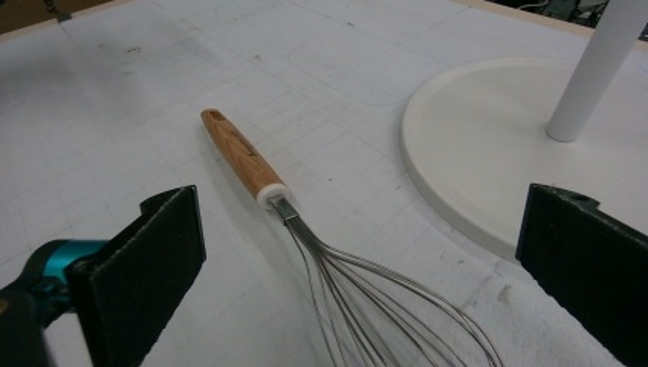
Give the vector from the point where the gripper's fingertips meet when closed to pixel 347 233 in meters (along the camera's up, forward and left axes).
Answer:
(-0.023, 0.082, -0.005)

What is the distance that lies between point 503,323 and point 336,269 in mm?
82

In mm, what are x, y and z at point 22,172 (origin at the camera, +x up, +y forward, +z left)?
(9, 254, 232)

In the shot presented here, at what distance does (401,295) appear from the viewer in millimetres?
166

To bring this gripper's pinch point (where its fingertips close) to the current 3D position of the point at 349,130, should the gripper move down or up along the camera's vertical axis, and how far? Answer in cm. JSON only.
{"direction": "up", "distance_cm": 4.7}

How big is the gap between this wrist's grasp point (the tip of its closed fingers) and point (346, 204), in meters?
0.096

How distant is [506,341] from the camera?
148 millimetres

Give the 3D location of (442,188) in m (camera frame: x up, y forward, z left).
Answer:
(-0.003, 0.195, -0.070)

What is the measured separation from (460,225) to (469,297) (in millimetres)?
40

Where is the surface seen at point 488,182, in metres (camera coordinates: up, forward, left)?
(0.000, 0.196, -0.097)

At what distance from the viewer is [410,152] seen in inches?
8.59

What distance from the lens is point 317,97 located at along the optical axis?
0.949ft

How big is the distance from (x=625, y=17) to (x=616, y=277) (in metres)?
0.165

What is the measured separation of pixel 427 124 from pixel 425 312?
0.430 feet

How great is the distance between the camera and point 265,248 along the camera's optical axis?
19.1 cm

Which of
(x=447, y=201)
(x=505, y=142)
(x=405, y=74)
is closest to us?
(x=447, y=201)

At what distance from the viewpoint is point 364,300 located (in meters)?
0.166

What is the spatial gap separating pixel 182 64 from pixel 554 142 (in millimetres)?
344

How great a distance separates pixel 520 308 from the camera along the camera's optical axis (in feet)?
0.516

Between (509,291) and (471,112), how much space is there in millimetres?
132

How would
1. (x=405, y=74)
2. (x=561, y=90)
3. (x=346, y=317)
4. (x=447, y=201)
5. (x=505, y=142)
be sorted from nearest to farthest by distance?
(x=346, y=317), (x=447, y=201), (x=505, y=142), (x=561, y=90), (x=405, y=74)

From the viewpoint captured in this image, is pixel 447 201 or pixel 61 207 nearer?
pixel 447 201

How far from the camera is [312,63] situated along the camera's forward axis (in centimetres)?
33.1

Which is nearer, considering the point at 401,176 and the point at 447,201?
the point at 447,201

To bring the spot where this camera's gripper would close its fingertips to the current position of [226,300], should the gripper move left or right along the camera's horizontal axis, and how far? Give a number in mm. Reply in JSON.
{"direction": "left", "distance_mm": 59}

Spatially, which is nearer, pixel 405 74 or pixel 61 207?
pixel 61 207

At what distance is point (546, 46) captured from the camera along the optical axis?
316mm
